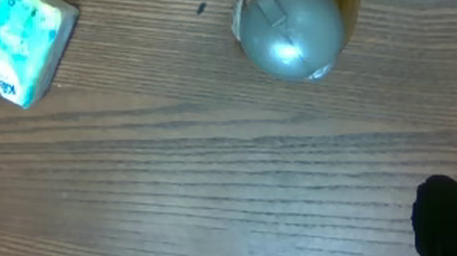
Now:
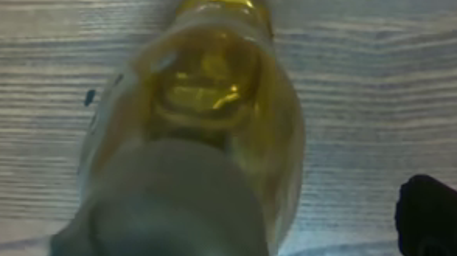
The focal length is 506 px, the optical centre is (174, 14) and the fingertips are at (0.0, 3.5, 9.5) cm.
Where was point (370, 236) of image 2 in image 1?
[397, 128]
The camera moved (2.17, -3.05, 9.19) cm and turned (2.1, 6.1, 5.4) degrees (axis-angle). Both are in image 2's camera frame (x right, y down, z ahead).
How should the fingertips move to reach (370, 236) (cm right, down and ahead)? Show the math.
Same point in image 1: (397, 128)
Lens distortion: small
Without the rotation = (397, 128) rotated by (-2.1, -6.1, -5.4) degrees = (347, 124)
Parallax in y = 124 - 236 = -112 px
Pixels from centre = 124 - 14 = 110 px
Depth = (focal length * move down - pixels from centre * move ahead) / parallax = (506 * (-3.05) - 110 * 9.19) / (-112) = (-1543.3 - 1010.9) / (-112) = -2554.2 / (-112) = 22.8 cm
Right of the camera = (x - centre x) * depth / focal length = (370 - 174) * 22.8 / 506 = 8.8 cm
Down from the camera = (y - centre y) * depth / focal length = (236 - 14) * 22.8 / 506 = 10.0 cm
Offset = (right, down, depth) - fingertips = (8.8, 10.0, 22.8) - (0.0, 3.5, 9.5) = (8.8, 6.5, 13.3) cm
Is that point where the fingertips would close? no
